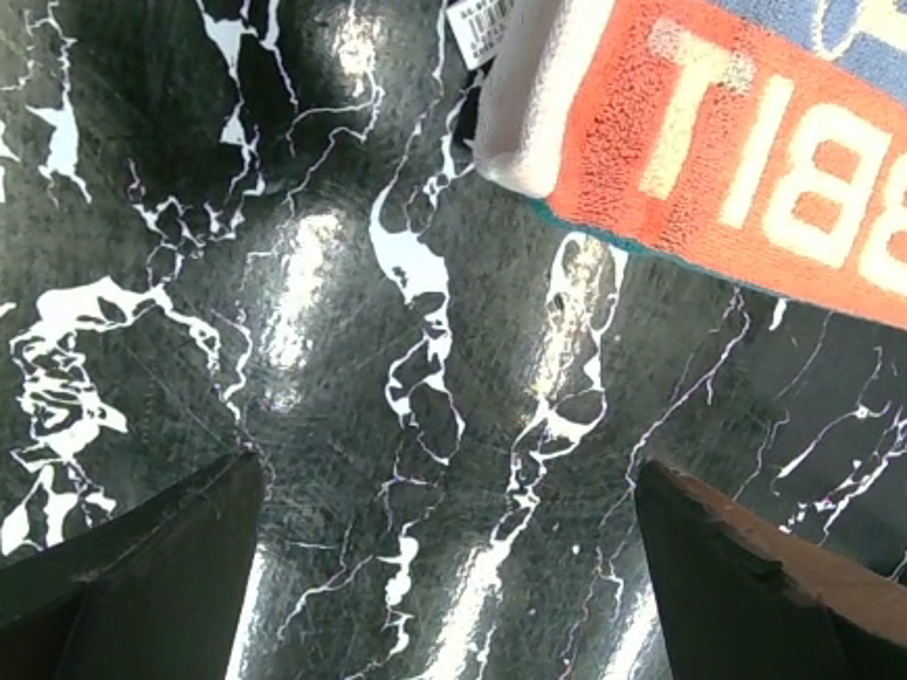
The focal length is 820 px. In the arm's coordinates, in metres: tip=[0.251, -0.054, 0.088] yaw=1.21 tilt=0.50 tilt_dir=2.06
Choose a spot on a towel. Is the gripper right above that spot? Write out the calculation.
Towel: pixel (824, 82)
Going straight down, the gripper lands at: (351, 302)
Gap right in the image ≈ 0.129 m
Gap up in the image ≈ 0.053 m
Image right, in the arm's axes = (cos(yaw), sin(yaw)) = (cos(1.21), sin(1.21)) = (0.353, 0.936)
Image up, in the arm's axes = (-sin(yaw), cos(yaw)) = (-0.936, 0.353)
Move = gap right × image right + gap up × image up = 0.129 × (0.353, 0.936) + 0.053 × (-0.936, 0.353) = (-0.004, 0.139) m
Goal = tip + move = (0.251, -0.054) + (-0.004, 0.139) = (0.247, 0.085) m
Distance to move = √((-0.004)² + 0.139²) = 0.139 m
Lined up (within 0.02 m)? 0.139 ≥ 0.02, so no
